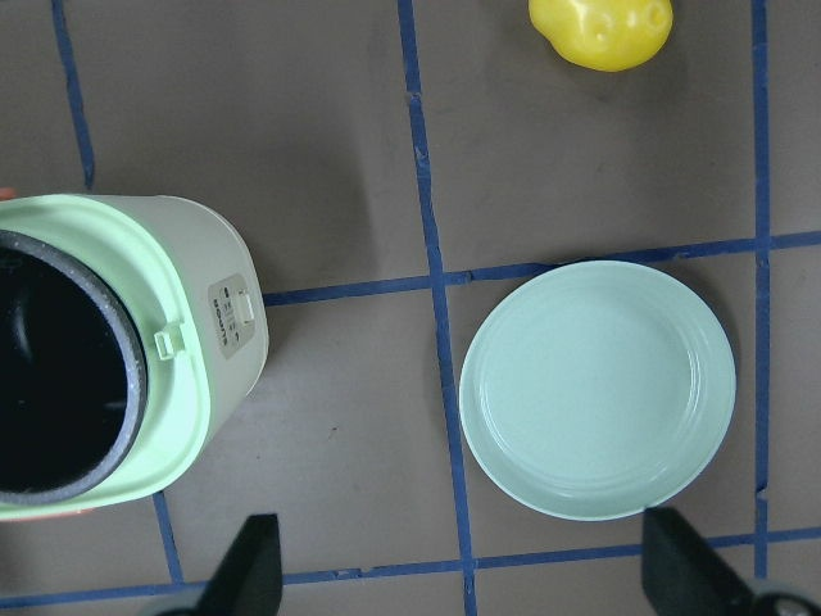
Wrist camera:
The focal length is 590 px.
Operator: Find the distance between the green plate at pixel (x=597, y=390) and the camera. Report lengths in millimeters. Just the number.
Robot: 451
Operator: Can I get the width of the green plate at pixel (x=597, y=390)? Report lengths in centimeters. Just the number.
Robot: 20.0
